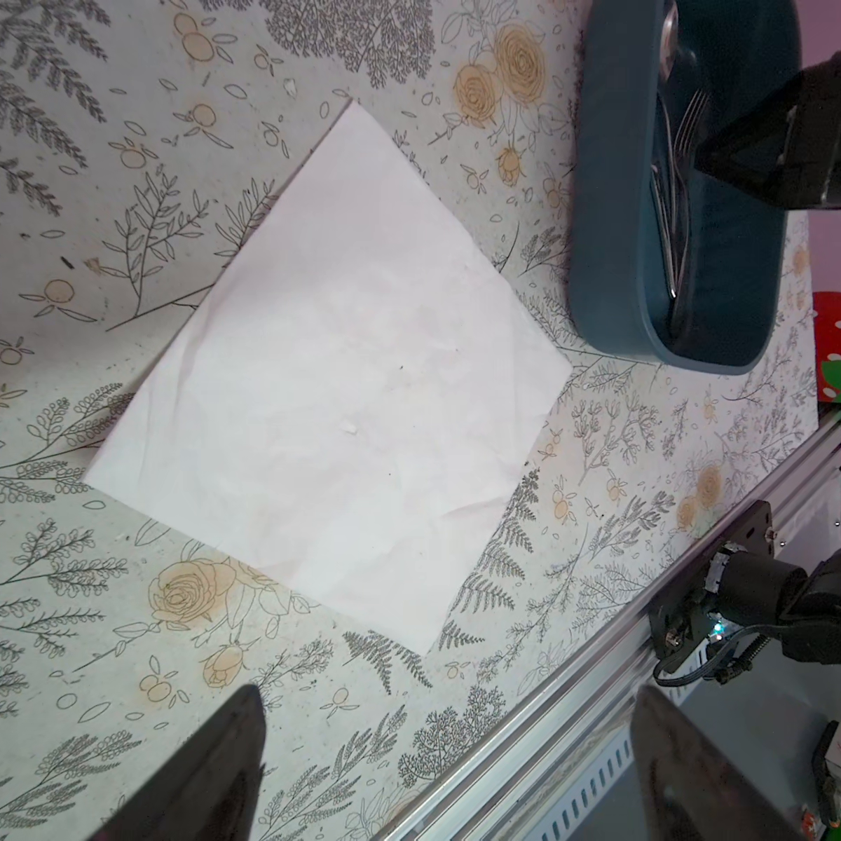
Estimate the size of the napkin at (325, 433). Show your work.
Actual size ≈ 19.9 cm
Edges: (255, 567), (444, 207)
Size in pixels = √((444 − 255)² + (567 − 207)²) = 407 px
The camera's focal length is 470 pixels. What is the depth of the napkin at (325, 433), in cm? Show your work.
Depth = focal length × actual size / size in pixels = 470 × 19.9 / 407 = 23.0 cm
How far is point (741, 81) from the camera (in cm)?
35.3
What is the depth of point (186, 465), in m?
0.20
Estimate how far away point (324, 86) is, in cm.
21.9
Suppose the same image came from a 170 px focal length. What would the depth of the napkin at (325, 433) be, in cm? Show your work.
Depth = focal length × actual size / size in pixels = 170 × 19.9 / 407 = 8.3 cm
